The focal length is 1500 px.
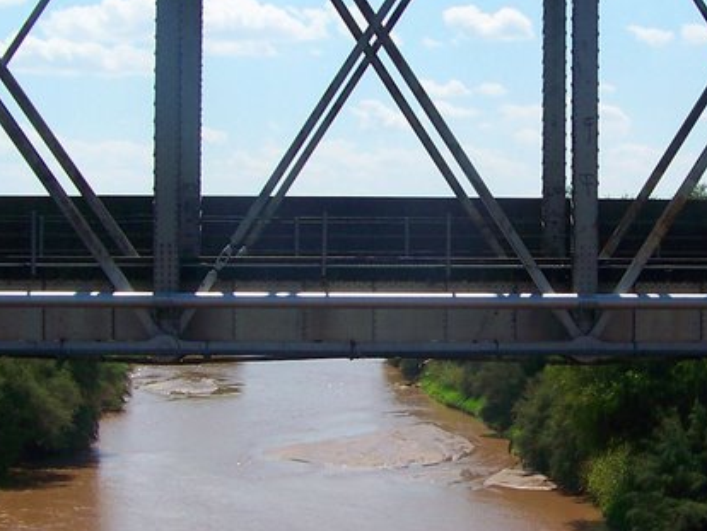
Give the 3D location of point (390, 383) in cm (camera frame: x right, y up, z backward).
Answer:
(172, -543, -6934)

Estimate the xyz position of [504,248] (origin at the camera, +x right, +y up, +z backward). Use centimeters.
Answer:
(178, 20, -1754)

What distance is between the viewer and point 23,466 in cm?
4096

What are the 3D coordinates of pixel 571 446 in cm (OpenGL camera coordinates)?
(544, -455, -3720)

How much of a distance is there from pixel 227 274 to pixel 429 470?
2430 centimetres

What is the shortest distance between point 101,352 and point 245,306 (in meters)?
1.68

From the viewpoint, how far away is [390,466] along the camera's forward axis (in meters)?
41.0

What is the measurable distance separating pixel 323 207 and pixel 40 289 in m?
3.72

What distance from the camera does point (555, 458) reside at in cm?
3771

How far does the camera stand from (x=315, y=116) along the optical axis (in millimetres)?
15872

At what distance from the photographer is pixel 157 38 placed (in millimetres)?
16605

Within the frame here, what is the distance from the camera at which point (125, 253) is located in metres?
18.3

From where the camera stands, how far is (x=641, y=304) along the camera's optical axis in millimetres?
15553

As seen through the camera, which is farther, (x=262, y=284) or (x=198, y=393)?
(x=198, y=393)

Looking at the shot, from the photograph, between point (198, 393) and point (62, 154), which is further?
point (198, 393)

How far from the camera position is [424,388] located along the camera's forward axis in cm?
6470

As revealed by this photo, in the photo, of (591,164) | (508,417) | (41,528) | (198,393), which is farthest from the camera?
(198,393)

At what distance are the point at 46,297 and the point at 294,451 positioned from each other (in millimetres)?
28487

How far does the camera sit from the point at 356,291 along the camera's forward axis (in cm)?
1758

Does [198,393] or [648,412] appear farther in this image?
[198,393]

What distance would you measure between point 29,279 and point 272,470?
22.6 meters

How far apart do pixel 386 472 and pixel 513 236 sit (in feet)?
82.8

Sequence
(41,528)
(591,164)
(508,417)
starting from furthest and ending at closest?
(508,417) → (41,528) → (591,164)
